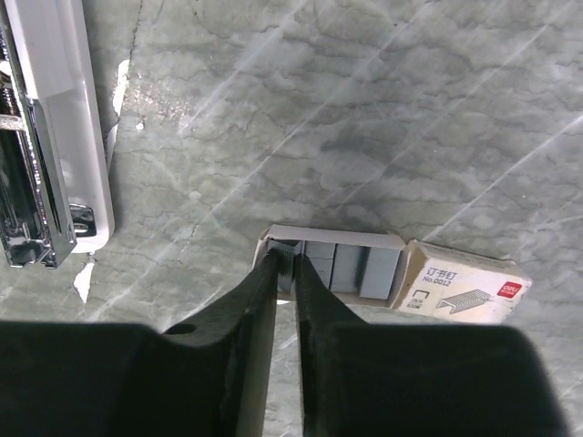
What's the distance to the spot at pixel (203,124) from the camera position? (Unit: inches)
Close to 5 inches.
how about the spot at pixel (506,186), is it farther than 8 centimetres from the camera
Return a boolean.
true
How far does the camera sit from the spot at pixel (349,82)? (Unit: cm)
Somewhere near 12 centimetres.
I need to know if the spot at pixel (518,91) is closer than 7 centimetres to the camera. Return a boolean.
false
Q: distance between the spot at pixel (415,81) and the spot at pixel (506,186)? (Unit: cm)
I get 6 centimetres.
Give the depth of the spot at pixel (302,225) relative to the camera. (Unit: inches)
Around 6 inches.
